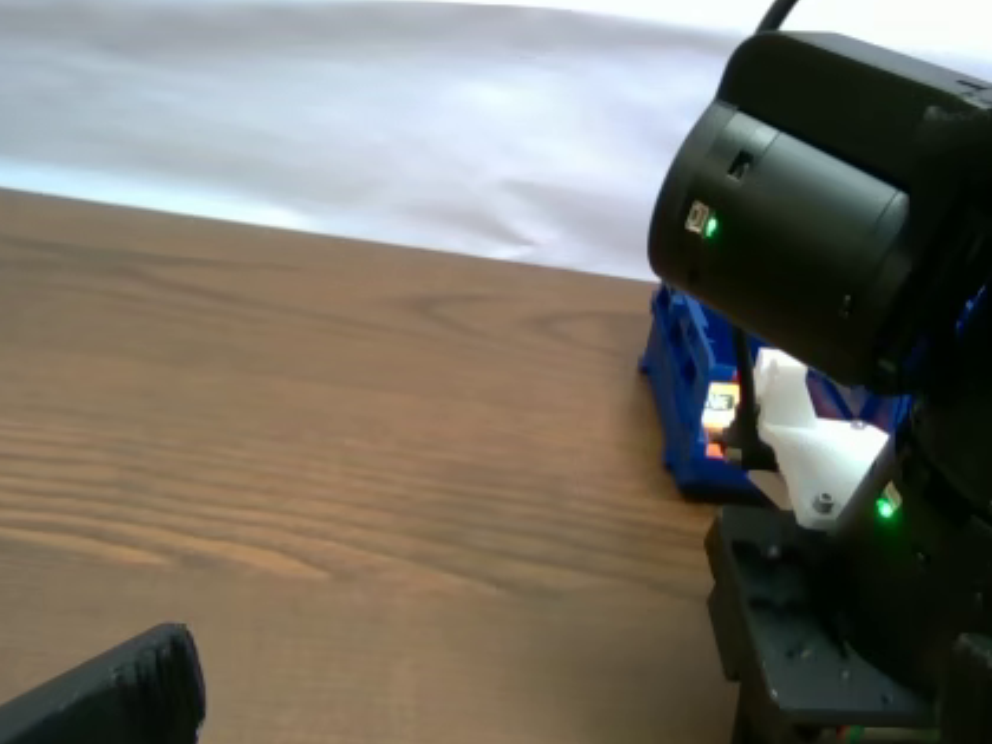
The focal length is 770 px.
1. How far is the tray at pixel [679, 407] displaced sideways from the gripper fingers in mm? Just the number. Positive means right.
46
2. how much further forward from the jaw tips to the tray at pixel [679, 407]
(in mm) Just the number.
291
